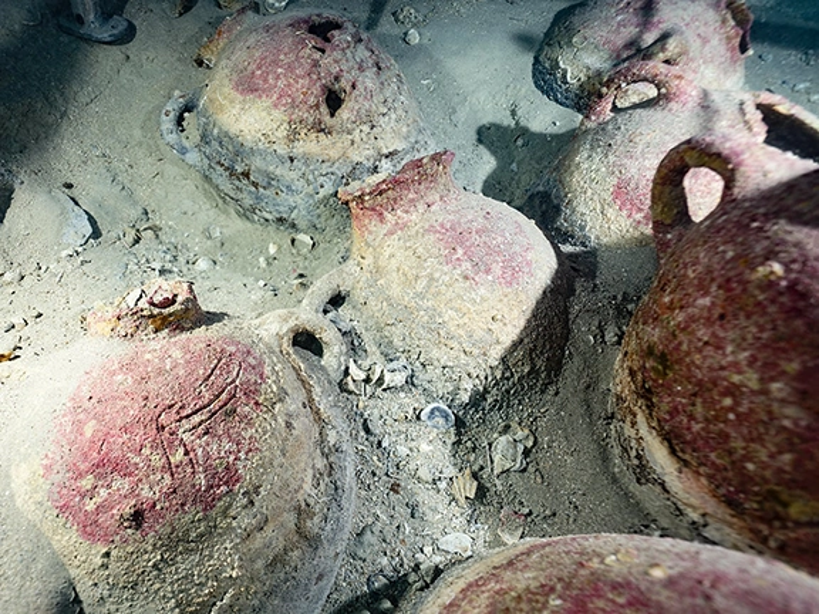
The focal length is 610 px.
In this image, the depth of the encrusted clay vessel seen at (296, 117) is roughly 88.7 centimeters.
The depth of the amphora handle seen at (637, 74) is 86.3 centimeters.
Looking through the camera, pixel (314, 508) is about 55.5 centimeters away.
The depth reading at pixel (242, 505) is 50.3 centimeters.
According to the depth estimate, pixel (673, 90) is 84.2 centimeters from the camera.
